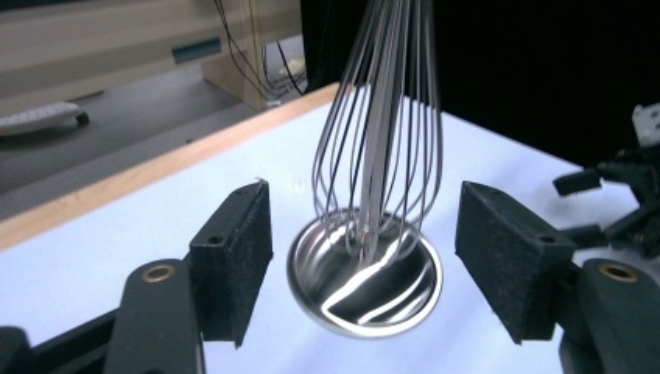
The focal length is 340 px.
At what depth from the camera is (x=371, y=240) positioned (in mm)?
300

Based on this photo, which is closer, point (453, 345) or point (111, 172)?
point (453, 345)

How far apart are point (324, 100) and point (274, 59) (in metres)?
1.44

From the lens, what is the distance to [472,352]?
0.26m

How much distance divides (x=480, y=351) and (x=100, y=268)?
342mm

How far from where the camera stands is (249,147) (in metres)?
0.47

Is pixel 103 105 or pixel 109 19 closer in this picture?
pixel 109 19

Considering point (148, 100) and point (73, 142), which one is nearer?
point (73, 142)

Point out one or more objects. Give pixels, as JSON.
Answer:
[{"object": "whisk wires", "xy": [380, 139]}]

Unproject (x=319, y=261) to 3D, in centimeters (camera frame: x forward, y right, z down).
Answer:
(32.1, -0.8, 7.1)

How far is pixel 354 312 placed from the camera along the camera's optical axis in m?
0.28

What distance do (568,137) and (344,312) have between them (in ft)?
2.76

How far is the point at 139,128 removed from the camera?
63.22 inches

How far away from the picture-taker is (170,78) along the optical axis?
203.2 centimetres

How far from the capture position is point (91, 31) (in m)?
1.10

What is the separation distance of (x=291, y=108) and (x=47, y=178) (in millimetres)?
1289

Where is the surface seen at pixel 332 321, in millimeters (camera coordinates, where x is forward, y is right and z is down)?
(277, 3, 112)

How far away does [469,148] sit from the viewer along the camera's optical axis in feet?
1.55
